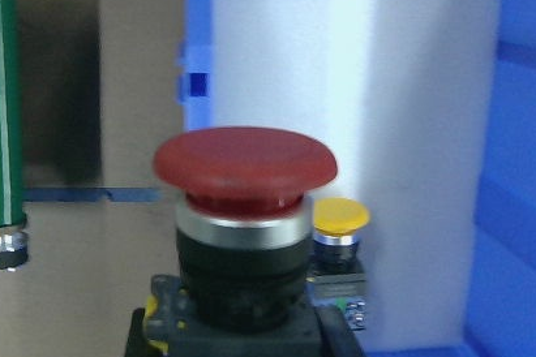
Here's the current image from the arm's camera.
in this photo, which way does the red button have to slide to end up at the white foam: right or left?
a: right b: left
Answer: a
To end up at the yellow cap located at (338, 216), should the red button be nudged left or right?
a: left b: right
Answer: b
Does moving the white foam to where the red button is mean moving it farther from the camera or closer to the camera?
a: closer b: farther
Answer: a
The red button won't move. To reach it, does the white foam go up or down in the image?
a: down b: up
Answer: a
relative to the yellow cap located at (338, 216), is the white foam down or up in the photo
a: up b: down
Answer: a
